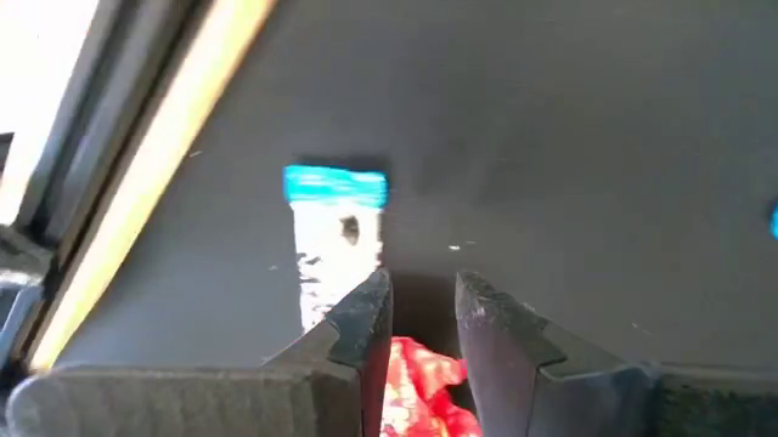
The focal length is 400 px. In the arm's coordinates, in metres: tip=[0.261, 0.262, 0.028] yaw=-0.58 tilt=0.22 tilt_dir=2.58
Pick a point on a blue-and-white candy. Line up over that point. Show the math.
Blue-and-white candy: at (337, 231)
Where the gripper would land: (441, 241)
Error right in the image ≈ -0.034 m
Error up in the image ≈ 0.005 m
Image right, in the arm's axes = (cos(yaw), sin(yaw)) = (cos(-0.58), sin(-0.58)) = (0.836, -0.548)
Image up, in the arm's axes = (-sin(yaw), cos(yaw)) = (0.548, 0.836)
Move = error right × image right + error up × image up = -0.034 × (0.836, -0.548) + 0.005 × (0.548, 0.836) = (-0.026, 0.023) m
New position = tip + move = (0.261, 0.262) + (-0.026, 0.023) = (0.235, 0.285) m
Distance to move = √((-0.026)² + 0.023²) = 0.035 m
Already lined up (within 0.02 m)? 0.035 ≥ 0.02, so no
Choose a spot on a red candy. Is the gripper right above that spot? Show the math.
Red candy: at (418, 389)
Where the gripper would land: (441, 241)
Error right in the image ≈ -0.003 m
Error up in the image ≈ -0.047 m
Image right, in the arm's axes = (cos(yaw), sin(yaw)) = (cos(-0.58), sin(-0.58)) = (0.836, -0.548)
Image up, in the arm's axes = (-sin(yaw), cos(yaw)) = (0.548, 0.836)
Move = error right × image right + error up × image up = -0.003 × (0.836, -0.548) + (-0.047) × (0.548, 0.836) = (-0.028, -0.038) m
New position = tip + move = (0.261, 0.262) + (-0.028, -0.038) = (0.233, 0.224) m
Distance to move = √((-0.028)² + (-0.038)²) = 0.047 m
Lined up (within 0.02 m)? 0.047 ≥ 0.02, so no
